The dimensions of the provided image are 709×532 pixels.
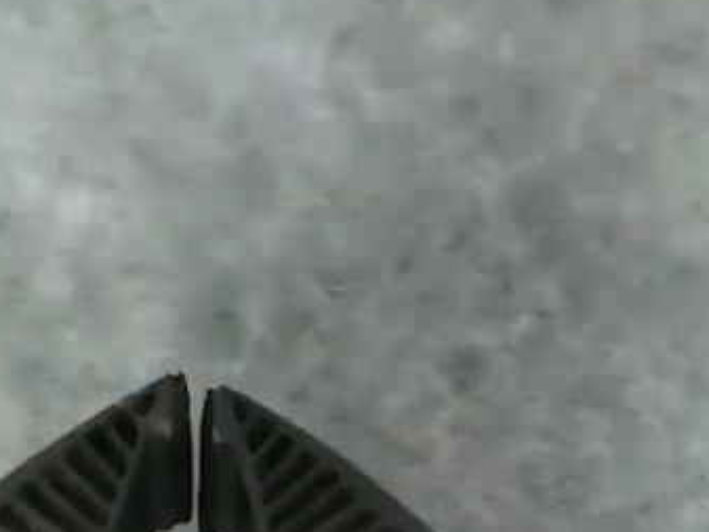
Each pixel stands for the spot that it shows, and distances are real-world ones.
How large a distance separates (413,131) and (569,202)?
26mm

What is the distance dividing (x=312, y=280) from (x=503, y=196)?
32mm

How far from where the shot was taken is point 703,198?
157mm

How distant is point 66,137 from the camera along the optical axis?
0.139 meters

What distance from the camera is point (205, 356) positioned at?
0.140 meters

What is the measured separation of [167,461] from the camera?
0.364 ft

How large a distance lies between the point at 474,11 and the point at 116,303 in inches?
2.82

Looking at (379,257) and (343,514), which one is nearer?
(343,514)

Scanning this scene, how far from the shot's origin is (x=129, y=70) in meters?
0.141

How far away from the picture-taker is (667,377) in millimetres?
153

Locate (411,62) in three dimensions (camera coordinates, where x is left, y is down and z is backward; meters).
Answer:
(-0.009, -0.032, -0.150)

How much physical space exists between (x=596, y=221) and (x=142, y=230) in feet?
0.229

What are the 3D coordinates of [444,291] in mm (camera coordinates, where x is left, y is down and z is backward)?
(-14, 4, -148)

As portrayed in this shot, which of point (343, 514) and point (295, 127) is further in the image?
point (295, 127)

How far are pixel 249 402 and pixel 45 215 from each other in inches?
1.74

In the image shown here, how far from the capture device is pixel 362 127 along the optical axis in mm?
147

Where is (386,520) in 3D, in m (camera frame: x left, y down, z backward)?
(-0.003, 0.027, -0.102)

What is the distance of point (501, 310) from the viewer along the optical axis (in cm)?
14.9

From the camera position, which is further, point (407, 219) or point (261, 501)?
point (407, 219)

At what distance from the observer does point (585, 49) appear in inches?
6.10
